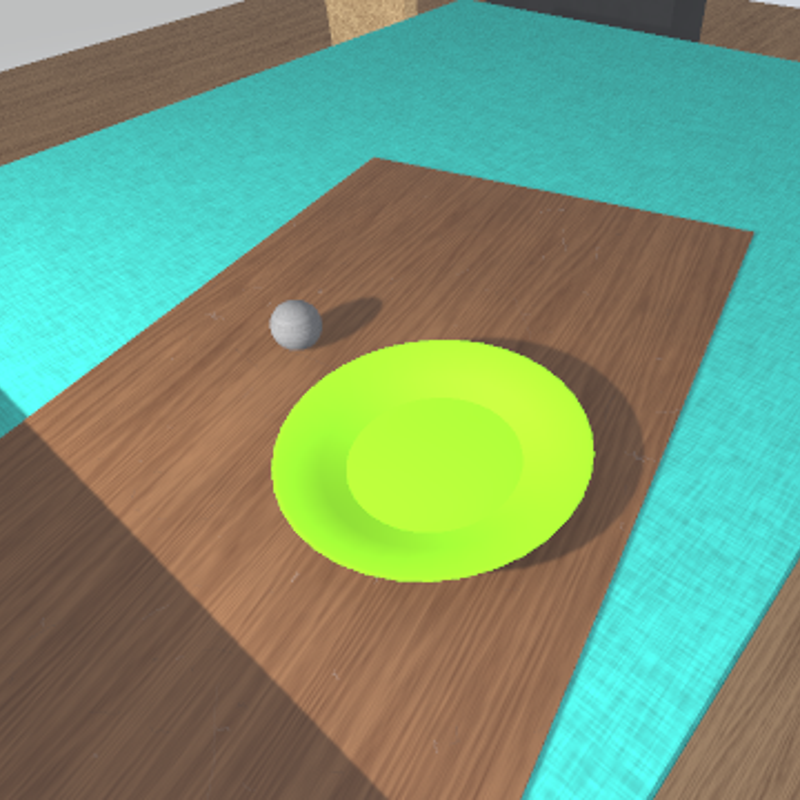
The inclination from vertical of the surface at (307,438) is 65 degrees.
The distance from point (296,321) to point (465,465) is 0.179 metres.
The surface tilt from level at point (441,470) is 0 degrees.
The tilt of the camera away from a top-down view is 47 degrees.
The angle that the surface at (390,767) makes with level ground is 0 degrees.
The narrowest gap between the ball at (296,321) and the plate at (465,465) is 0.049 metres.
